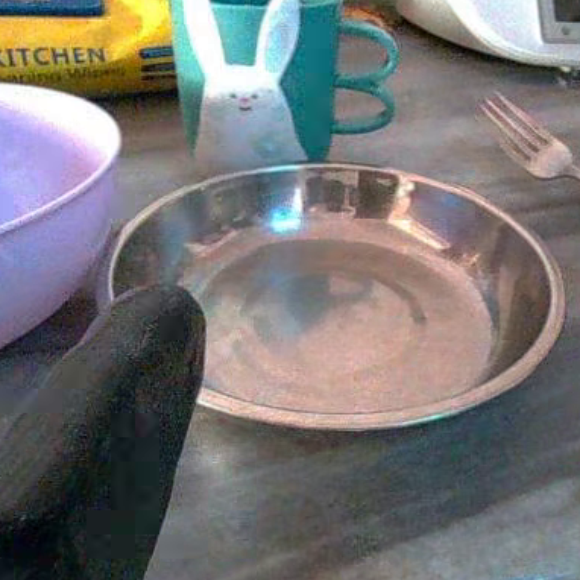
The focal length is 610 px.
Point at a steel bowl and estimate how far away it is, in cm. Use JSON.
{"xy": [372, 298], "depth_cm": 24.4}
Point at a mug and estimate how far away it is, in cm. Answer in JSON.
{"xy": [254, 40], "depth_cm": 26.0}
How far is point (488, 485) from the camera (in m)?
0.179
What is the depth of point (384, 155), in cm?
36.6
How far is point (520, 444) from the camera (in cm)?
19.3
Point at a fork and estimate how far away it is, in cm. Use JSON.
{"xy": [527, 140], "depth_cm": 37.2}
